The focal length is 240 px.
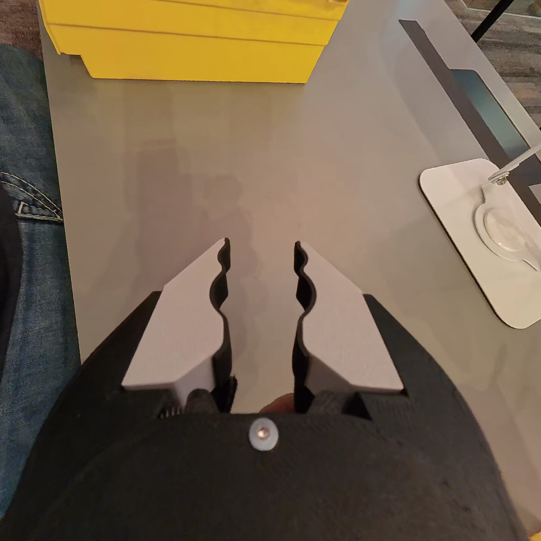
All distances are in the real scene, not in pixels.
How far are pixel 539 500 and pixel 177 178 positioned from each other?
1.513 ft

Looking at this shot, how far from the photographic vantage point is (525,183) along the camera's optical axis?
1.313 feet

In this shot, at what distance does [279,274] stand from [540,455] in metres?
0.313

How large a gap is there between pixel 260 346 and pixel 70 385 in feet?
0.545

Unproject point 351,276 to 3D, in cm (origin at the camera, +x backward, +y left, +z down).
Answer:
(-26.4, -8.6, 0.6)

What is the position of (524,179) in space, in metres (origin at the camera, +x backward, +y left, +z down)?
(-0.403, -0.405, -0.146)

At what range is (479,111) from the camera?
436mm

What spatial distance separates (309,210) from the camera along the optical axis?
0.277m

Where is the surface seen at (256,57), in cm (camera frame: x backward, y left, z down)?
(-28.2, 1.7, -25.0)

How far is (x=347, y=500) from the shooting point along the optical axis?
43 millimetres

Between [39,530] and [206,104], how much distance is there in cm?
34.6

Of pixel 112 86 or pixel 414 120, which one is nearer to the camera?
pixel 112 86

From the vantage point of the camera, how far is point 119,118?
0.818ft

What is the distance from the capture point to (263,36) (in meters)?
0.260

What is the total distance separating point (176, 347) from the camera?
7.1 cm

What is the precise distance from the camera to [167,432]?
50 millimetres

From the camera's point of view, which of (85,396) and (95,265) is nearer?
(85,396)

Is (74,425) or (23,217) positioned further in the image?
(23,217)

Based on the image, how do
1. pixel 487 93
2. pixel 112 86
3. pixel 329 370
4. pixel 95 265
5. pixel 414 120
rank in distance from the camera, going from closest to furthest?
pixel 329 370
pixel 95 265
pixel 112 86
pixel 414 120
pixel 487 93

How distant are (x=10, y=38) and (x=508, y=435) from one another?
6.451 feet

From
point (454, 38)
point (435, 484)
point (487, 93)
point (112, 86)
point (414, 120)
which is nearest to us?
point (435, 484)

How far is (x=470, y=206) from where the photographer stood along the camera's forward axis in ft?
1.126

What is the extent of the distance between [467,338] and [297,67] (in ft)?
1.250
